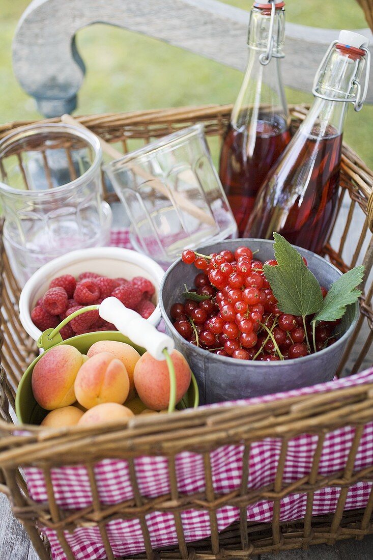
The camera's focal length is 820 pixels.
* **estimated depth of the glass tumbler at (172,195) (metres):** 0.73
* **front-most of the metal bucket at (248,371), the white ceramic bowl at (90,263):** metal bucket
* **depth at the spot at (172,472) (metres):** 0.48
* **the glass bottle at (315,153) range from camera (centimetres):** 69
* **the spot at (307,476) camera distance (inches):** 20
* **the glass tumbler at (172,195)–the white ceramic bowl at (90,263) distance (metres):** 0.10
